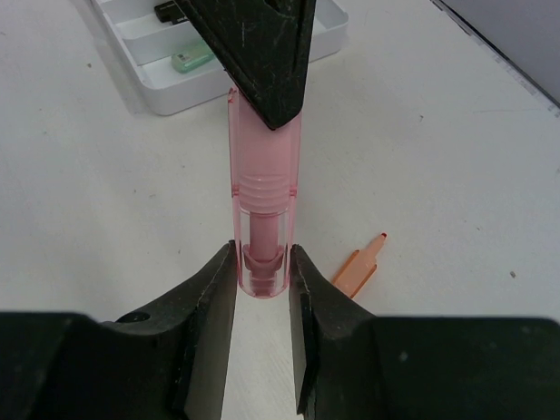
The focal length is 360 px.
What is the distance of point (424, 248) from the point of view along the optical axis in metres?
0.36

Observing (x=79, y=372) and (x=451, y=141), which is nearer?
(x=79, y=372)

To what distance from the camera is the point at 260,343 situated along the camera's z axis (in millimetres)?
309

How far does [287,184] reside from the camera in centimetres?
13.2

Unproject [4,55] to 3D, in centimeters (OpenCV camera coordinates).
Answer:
(-32.8, -18.3, 41.9)

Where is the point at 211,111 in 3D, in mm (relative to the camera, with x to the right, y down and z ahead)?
(-79, -115, 413)

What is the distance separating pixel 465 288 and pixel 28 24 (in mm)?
595

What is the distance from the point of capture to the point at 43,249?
1.070 feet

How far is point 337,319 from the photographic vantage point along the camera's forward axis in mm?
75

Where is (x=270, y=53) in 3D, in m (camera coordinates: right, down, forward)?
(-0.003, -0.048, 0.110)

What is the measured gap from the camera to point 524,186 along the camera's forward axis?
409 mm

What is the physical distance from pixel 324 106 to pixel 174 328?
0.40 m

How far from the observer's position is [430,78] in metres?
0.47

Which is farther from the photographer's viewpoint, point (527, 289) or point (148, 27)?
point (148, 27)

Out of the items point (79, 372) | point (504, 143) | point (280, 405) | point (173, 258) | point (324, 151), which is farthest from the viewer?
point (504, 143)

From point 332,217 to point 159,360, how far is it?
12.85 inches

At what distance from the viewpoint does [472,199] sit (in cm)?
39.5

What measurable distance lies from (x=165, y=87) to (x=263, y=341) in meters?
0.27

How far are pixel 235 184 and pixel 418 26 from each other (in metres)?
0.51

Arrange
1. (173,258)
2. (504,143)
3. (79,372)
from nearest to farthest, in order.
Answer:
(79,372)
(173,258)
(504,143)

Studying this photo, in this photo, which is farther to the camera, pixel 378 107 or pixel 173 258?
pixel 378 107

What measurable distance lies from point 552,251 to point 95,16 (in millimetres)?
615

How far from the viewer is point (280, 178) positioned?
0.427 feet
